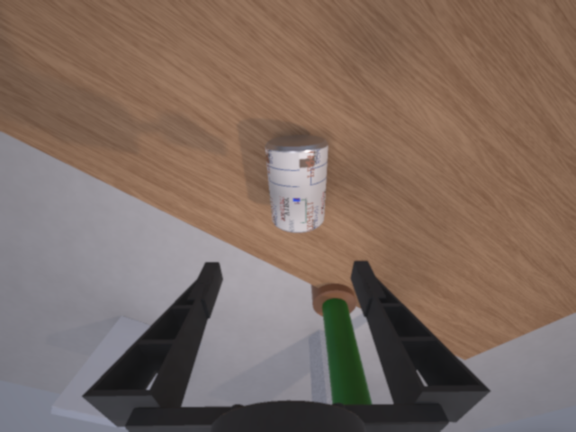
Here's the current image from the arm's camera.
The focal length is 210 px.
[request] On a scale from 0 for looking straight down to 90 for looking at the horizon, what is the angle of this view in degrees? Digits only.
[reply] 31
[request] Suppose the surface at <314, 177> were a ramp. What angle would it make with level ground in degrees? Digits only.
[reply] 33
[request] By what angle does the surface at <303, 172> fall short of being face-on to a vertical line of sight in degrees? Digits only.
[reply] 12
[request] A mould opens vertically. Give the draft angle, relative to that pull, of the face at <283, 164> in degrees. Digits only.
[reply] 67
